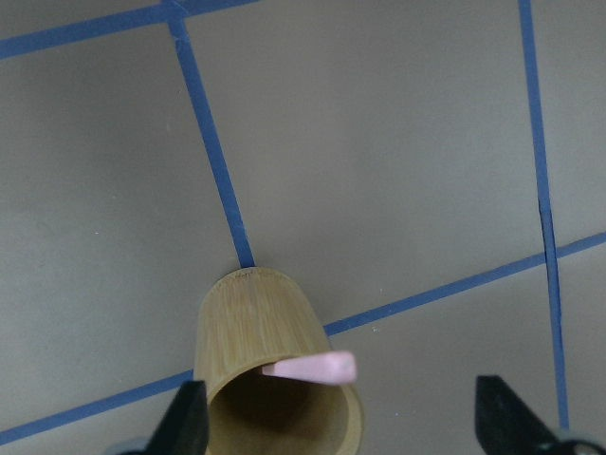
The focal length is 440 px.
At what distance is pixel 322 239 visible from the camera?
322 millimetres

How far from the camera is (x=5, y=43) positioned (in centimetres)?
25.6

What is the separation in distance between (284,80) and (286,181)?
0.221 feet

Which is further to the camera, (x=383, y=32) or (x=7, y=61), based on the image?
(x=383, y=32)

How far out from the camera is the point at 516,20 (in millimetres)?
313

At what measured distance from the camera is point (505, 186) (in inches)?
13.44

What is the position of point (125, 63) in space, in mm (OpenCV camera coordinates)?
(-109, -101, 271)

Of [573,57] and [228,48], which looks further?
[573,57]

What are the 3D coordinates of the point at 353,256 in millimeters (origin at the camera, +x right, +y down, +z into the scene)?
(38, 22, 330)

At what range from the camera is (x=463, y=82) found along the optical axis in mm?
315

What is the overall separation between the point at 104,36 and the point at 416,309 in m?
0.289

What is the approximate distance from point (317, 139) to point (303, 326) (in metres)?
0.134

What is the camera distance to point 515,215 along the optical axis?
0.349 meters

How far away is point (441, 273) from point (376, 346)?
0.077 meters

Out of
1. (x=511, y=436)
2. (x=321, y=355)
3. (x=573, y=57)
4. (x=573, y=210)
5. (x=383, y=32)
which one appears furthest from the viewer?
(x=573, y=210)

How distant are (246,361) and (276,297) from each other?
0.235ft

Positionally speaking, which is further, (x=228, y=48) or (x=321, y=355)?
(x=228, y=48)

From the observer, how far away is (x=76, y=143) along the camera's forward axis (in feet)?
0.905

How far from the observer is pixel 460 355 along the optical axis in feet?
1.209

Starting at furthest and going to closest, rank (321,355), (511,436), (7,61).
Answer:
(7,61)
(321,355)
(511,436)

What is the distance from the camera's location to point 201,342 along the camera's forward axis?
0.822 feet

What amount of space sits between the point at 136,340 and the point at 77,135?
0.471ft

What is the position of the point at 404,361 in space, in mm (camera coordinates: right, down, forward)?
(83, 109, 359)
